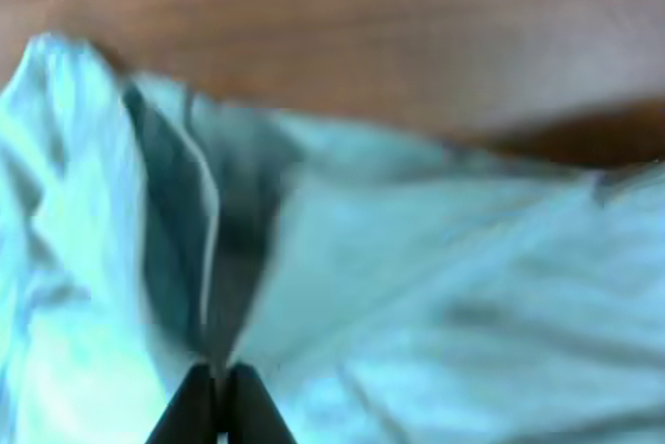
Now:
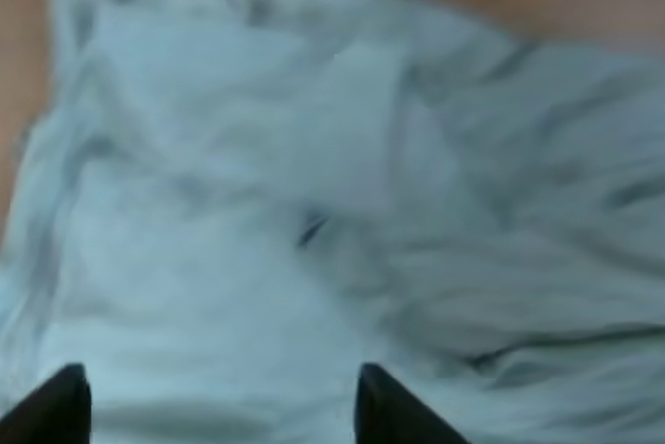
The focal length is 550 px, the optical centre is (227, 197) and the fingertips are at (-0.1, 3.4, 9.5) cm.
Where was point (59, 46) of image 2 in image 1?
out of view
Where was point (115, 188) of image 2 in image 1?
[67, 336]
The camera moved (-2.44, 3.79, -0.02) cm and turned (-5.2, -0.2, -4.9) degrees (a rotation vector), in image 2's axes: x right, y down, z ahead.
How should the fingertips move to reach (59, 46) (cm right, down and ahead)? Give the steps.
Match in image 1: out of view, so can't triangulate
Estimated depth ≈ 23.4 cm
Right of the camera = (x − centre x) × depth / focal length = (59 − 227) × 23.4 / 550 = -7.1 cm
Down from the camera = (y − centre y) × depth / focal length = (46 − 197) × 23.4 / 550 = -6.4 cm
From the fingertips = (right, down, depth) − fingertips = (-7.1, -6.4, 23.4) − (-0.1, 3.4, 9.5) = (-7.0, -9.8, 13.9) cm
Is that point where the fingertips would close? no
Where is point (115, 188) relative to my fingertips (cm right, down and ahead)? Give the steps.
Match in image 1: (67, 336)
Lens distortion: small
Without the rotation = (67, 336) rotated by (5.2, 0.2, 4.9) degrees = (63, 270)
Disparity in y = 270 − 188 = 82 px
Pixels from centre = 270 − 197 = 73 px
Depth = (focal length × move down − pixels from centre × move ahead) / disparity = (550 × 3.79 − 73 × (-0.02)) / 82 = (2084.5 − (-1.46)) / 82 = 2085.96 / 82 = 25.4 cm
Right of the camera = (x − centre x) × depth / focal length = (115 − 227) × 25.4 / 550 = -5.2 cm
Down from the camera = (y − centre y) × depth / focal length = (188 − 197) × 25.4 / 550 = -0.4 cm
From the fingertips = (right, down, depth) − fingertips = (-5.2, -0.4, 25.4) − (-0.1, 3.4, 9.5) = (-5.1, -3.8, 15.9) cm
Is that point where the fingertips would close? no
